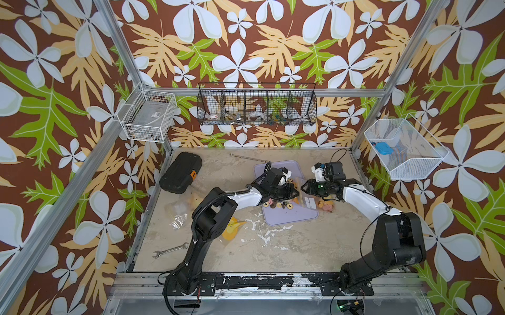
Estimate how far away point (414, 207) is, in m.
0.791
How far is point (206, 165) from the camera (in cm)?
115.0
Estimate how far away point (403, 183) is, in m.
0.860
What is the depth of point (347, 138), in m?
1.208
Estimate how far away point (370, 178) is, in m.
1.109
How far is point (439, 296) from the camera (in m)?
0.681
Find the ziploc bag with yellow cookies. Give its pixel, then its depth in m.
(175, 210), 0.926 m
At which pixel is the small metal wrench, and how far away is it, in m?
(159, 252), 0.827 m
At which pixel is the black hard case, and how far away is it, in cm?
(183, 170), 103.8 cm
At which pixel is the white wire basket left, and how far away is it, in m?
(147, 115), 0.870 m
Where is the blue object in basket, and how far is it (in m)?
(383, 148), 0.865 m
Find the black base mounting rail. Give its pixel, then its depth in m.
(329, 284), 0.742 m
